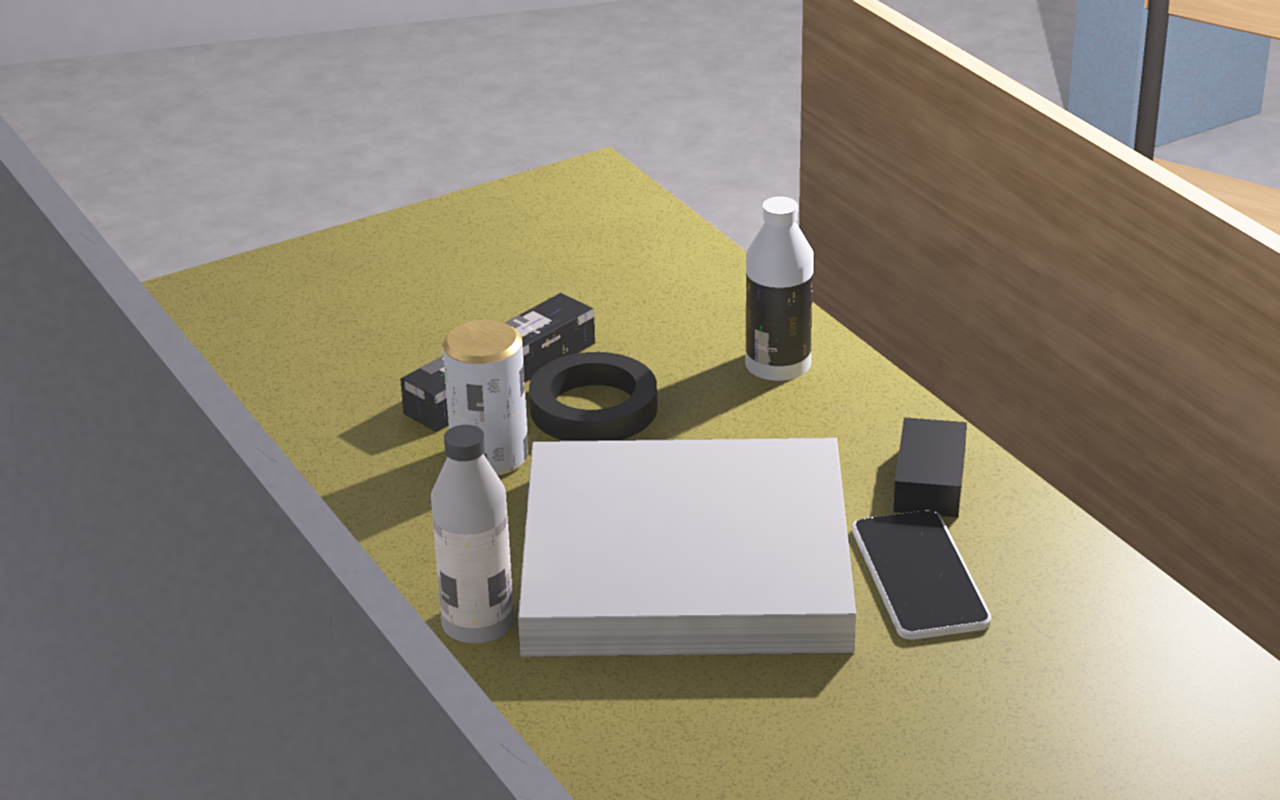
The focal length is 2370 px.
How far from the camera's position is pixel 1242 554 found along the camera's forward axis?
2.207 metres

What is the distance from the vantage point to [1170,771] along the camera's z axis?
1.697 metres

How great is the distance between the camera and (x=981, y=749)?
1.721m

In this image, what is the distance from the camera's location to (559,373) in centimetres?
211.4

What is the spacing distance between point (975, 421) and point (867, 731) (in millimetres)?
850

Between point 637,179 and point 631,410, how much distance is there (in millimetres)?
472

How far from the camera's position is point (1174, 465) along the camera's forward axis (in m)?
2.257

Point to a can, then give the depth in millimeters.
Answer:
(488, 388), 1967 millimeters

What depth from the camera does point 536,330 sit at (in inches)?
84.45

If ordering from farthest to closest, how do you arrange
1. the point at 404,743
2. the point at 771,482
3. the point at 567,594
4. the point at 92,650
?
1. the point at 771,482
2. the point at 567,594
3. the point at 92,650
4. the point at 404,743

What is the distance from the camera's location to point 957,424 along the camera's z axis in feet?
6.617

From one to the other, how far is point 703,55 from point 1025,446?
7.617ft

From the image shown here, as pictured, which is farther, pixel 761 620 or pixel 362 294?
pixel 362 294

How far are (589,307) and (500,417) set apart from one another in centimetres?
22.6

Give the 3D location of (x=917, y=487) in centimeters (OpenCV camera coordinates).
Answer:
(22.8, 7.2, 194.9)

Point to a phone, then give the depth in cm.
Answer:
(920, 575), 188.1 cm

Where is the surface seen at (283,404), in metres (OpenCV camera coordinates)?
(-0.319, 0.004, 2.123)

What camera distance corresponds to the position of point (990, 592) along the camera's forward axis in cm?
187.4

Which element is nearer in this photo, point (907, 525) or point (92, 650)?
point (92, 650)
